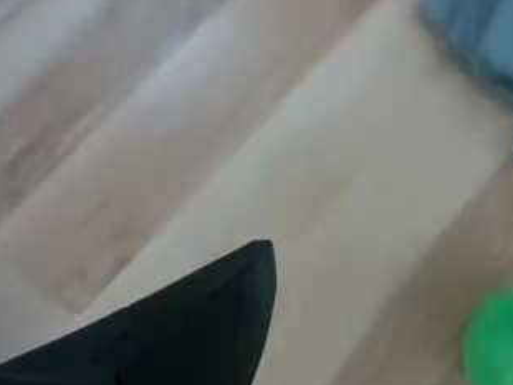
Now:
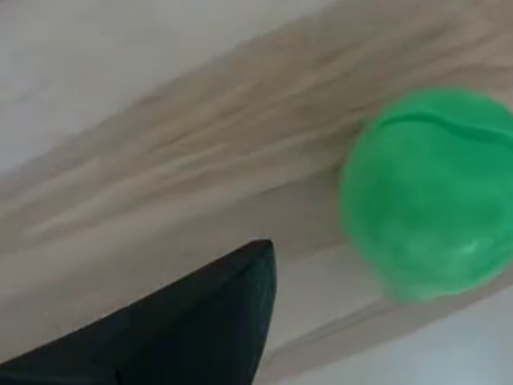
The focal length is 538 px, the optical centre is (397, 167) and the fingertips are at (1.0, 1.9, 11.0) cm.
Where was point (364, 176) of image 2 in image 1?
[481, 370]
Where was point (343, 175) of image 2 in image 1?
[465, 365]
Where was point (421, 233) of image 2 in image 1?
out of view
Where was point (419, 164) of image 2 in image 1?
[507, 351]
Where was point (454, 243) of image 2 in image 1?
out of view
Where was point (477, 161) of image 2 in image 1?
out of view
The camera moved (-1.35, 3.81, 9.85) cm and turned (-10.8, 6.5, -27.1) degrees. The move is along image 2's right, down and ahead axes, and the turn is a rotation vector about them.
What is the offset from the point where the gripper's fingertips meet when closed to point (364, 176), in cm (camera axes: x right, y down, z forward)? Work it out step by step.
Match in image 1: (481, 370)
Lens distortion: small
Without the rotation = (481, 370) rotated by (10.8, -6.5, 27.1) degrees = (346, 265)
Shift in y = 265 - 176 = 89 px
Pixels from centre = 265 - 167 = 98 px
Depth = (focal length · move down - pixels from centre · move ahead) / shift = (538 · 3.81 - 98 · 9.85) / 89 = (2049.78 - 965.3) / 89 = 1084.48 / 89 = 12.2 cm
Right of the camera = (x - centre x) · depth / focal length = (364 - 397) · 12.2 / 538 = -0.7 cm
Down from the camera = (y - centre y) · depth / focal length = (176 - 167) · 12.2 / 538 = 0.2 cm
Offset = (right, down, depth) - fingertips = (-0.7, 0.2, 12.2) - (1.0, 1.9, 11.0) = (-1.7, -1.7, 1.2) cm
Is that point where the fingertips would close? no
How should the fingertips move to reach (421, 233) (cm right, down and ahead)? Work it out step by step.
Match in image 1: out of view, so can't triangulate
Estimated depth ≈ 11.7 cm
Right of the camera = (x - centre x) · depth / focal length = (421 - 397) · 11.7 / 538 = 0.5 cm
Down from the camera = (y - centre y) · depth / focal length = (233 - 167) · 11.7 / 538 = 1.4 cm
Offset = (right, down, depth) - fingertips = (0.5, 1.4, 11.7) - (1.0, 1.9, 11.0) = (-0.5, -0.5, 0.7) cm
Is that point where the fingertips would close? maybe
